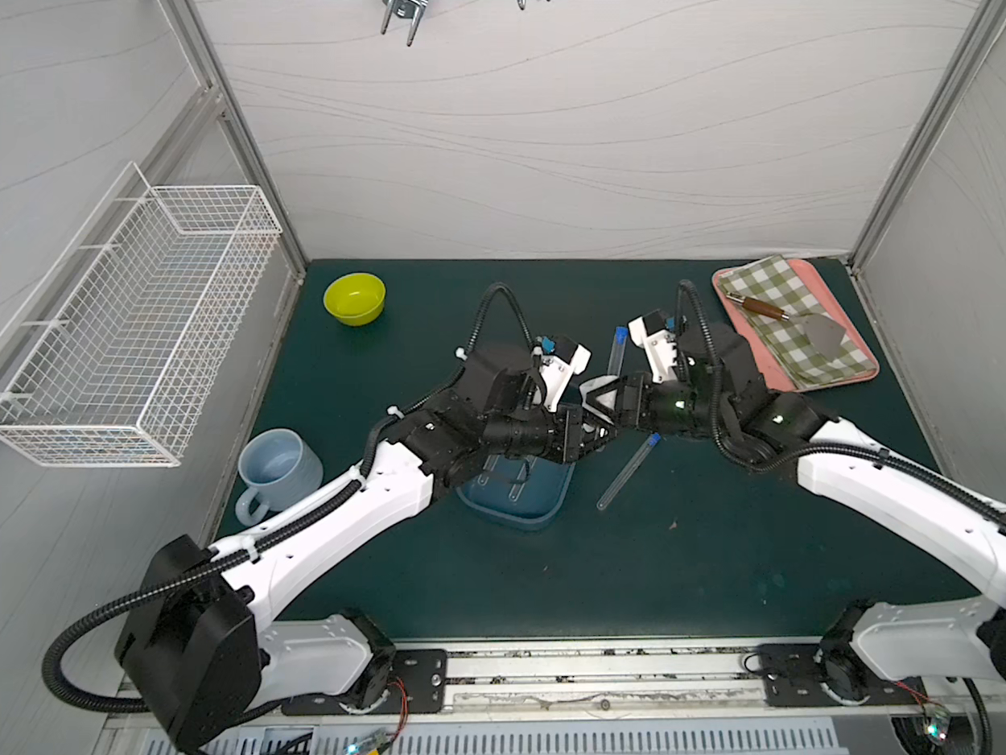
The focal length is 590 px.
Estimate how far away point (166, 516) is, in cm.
84.0
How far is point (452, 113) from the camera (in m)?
1.01
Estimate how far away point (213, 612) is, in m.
0.40
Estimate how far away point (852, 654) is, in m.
0.65
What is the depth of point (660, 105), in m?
0.99
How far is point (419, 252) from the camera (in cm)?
124.5
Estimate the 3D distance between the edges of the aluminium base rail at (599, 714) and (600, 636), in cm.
8.6
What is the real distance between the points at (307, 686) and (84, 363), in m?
0.43
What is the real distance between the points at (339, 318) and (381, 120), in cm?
37.1
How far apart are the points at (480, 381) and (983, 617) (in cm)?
49.2
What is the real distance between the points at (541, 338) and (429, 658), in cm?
44.7
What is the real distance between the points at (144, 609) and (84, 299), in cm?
40.6
